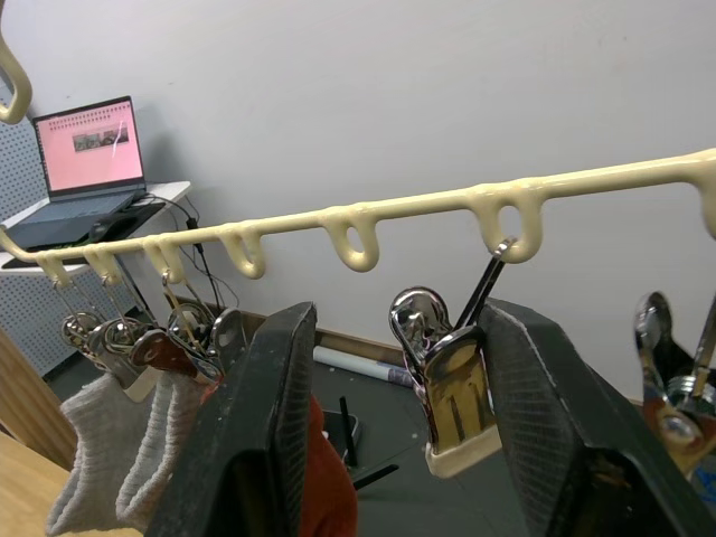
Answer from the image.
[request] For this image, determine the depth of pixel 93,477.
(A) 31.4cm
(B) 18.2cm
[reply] B
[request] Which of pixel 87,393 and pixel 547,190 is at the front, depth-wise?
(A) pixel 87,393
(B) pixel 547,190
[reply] B
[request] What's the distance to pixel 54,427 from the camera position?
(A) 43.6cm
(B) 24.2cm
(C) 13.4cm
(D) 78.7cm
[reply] A
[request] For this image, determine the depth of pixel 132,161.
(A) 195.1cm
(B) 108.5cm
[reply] B
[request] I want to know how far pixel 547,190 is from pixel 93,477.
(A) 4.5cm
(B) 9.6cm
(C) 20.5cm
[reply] C
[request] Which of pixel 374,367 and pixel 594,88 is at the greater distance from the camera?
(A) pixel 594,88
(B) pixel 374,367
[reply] B
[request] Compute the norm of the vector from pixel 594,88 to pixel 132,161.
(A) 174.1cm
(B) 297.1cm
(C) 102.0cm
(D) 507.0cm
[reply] C
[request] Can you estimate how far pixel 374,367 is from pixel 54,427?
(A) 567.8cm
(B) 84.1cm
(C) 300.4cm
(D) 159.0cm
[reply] B
